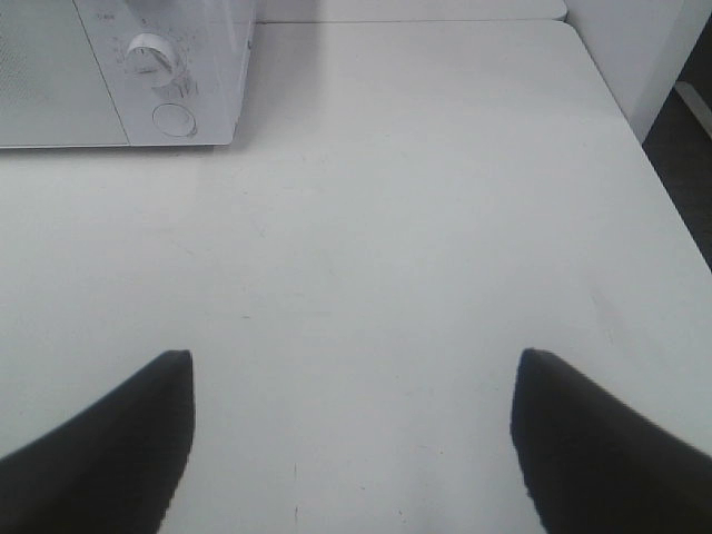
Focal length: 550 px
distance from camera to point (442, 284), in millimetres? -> It's about 433 mm away.
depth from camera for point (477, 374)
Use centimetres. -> Close to 38 cm.
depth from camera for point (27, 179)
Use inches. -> 20 in or so.
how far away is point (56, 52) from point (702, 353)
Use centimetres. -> Looks like 53 cm.
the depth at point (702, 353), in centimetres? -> It's roughly 40 cm from the lens.
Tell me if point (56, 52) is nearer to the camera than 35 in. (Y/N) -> Y
